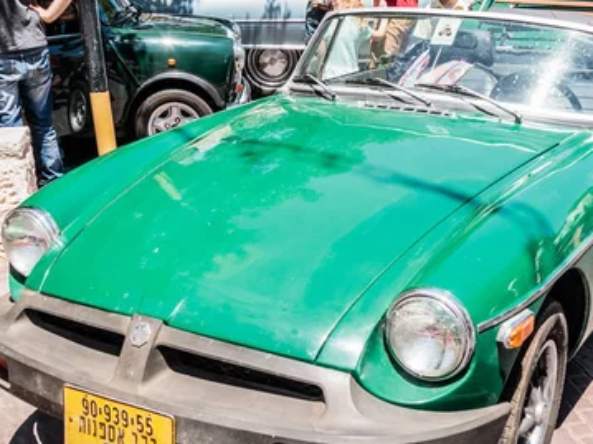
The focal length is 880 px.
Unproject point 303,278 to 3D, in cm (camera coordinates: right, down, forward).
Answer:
(2, 18, 276)

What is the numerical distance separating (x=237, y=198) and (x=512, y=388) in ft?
3.91

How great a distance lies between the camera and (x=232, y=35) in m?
7.51

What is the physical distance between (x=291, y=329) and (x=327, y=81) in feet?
6.85

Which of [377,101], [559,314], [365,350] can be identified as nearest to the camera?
[365,350]

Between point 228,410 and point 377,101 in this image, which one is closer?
point 228,410

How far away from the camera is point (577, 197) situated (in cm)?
322

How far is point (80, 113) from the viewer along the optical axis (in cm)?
705

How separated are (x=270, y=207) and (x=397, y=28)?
162 cm

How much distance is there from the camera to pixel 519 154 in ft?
11.6

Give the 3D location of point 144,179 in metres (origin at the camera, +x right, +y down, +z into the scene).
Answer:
(-0.59, -0.17, 3.53)

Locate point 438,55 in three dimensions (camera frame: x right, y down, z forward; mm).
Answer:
(679, -797, 4199)

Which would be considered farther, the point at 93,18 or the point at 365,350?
the point at 93,18

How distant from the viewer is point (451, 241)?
282 cm

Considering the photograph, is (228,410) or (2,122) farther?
(2,122)

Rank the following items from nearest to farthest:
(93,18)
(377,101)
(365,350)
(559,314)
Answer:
1. (365,350)
2. (559,314)
3. (377,101)
4. (93,18)

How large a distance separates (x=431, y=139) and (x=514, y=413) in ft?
4.38

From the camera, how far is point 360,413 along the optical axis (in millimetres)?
2466

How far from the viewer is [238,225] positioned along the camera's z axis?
10.0 ft

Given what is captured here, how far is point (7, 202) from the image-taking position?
543 cm

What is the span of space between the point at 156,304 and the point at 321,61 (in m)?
2.14

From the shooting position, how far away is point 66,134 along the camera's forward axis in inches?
278

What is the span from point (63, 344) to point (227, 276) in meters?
0.61
